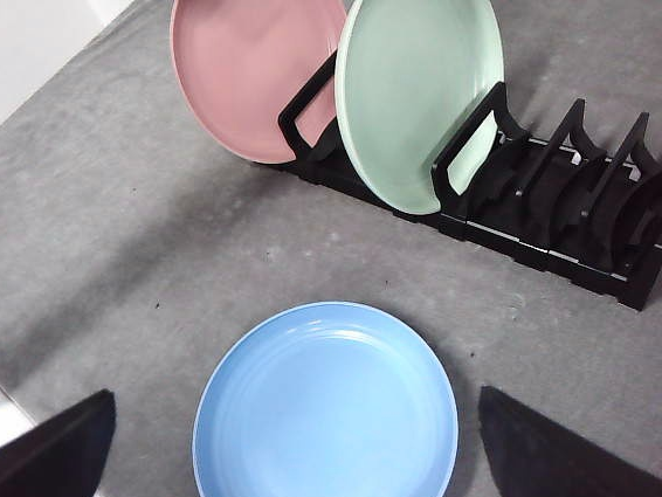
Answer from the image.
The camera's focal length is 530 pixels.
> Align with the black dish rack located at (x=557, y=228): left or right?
Right
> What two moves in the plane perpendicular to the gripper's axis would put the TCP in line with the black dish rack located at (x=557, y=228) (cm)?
Right 20.3 cm; down 4.1 cm
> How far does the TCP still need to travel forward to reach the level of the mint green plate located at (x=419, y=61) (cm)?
36.5 cm
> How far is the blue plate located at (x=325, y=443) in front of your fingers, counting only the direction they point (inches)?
8.6 in
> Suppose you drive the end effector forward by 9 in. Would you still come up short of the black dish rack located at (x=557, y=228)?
Yes
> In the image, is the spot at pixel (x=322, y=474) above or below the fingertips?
Below
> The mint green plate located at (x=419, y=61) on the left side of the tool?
No
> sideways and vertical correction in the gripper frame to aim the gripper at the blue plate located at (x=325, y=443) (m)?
Right 0.021 m; down 0.185 m
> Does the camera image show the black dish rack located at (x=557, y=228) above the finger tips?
Yes
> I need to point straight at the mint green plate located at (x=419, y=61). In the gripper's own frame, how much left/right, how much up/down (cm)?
Right 10.0 cm; up 8.1 cm
